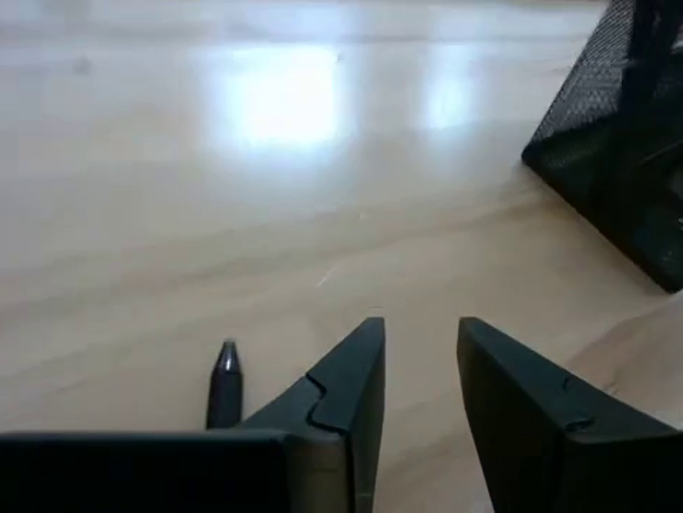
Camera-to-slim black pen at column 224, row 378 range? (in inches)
Approx. 5.8 inches.
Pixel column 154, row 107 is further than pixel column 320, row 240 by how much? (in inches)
Approx. 1.4 inches.
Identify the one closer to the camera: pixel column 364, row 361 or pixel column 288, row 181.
Pixel column 364, row 361.
